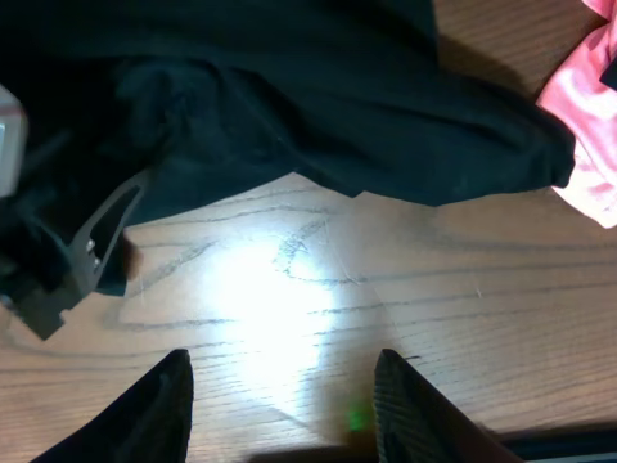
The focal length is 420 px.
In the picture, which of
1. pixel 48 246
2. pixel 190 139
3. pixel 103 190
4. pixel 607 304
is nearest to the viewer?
pixel 48 246

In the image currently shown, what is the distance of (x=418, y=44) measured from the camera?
238 millimetres

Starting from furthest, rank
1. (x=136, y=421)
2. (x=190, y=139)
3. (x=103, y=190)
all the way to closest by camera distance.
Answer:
(x=190, y=139), (x=103, y=190), (x=136, y=421)

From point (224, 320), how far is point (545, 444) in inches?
10.12

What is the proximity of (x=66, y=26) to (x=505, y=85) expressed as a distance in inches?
10.05

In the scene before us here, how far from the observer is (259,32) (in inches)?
8.78

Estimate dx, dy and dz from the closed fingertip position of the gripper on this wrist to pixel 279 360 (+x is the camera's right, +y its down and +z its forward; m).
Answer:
(-0.016, 0.063, 0.219)

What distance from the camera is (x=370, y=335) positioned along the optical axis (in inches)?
11.93

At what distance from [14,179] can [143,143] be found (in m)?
0.099

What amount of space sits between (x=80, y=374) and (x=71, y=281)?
182 mm

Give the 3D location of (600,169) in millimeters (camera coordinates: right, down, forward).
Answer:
(167, -36, 246)

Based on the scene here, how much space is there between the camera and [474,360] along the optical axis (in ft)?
1.007

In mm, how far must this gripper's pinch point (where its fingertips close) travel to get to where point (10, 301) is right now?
129

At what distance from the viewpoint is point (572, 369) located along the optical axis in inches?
12.05

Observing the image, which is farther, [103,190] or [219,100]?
[219,100]

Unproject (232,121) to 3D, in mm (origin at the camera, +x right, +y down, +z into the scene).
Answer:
(-45, -64, 239)

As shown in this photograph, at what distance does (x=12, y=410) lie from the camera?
34.2cm

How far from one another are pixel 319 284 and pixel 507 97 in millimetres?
162

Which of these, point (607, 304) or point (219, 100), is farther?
point (607, 304)

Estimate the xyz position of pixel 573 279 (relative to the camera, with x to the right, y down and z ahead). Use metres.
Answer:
(0.174, 0.032, 0.284)

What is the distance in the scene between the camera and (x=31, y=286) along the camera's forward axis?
165mm

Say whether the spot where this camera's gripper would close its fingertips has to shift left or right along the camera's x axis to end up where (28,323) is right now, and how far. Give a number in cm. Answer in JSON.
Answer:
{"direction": "left", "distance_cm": 11.7}

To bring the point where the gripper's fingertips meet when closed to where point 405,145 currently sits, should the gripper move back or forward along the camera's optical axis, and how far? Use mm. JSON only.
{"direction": "forward", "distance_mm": 127}

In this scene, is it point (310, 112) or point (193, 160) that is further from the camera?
point (193, 160)

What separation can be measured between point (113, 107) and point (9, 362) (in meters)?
0.238

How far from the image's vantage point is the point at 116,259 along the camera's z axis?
0.948ft

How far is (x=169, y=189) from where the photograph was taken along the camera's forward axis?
0.263m
